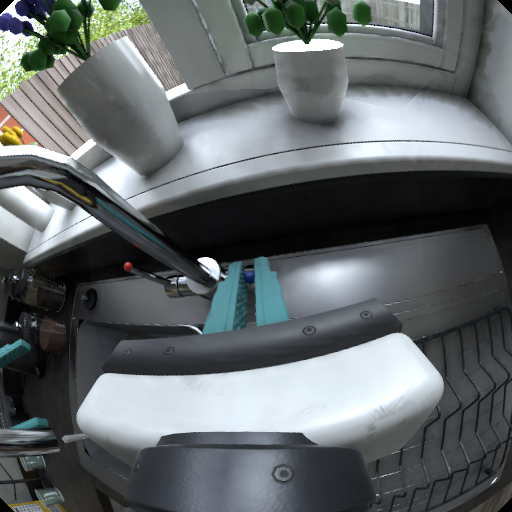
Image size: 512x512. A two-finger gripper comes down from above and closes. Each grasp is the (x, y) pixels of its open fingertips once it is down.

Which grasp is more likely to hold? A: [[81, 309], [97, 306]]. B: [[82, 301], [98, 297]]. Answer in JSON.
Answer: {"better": "B", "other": "slips"}

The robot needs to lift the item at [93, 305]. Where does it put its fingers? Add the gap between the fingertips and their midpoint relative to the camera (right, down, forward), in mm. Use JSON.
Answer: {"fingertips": [[86, 314], [94, 284]], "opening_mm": 73, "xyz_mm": [-374, 98, 370]}

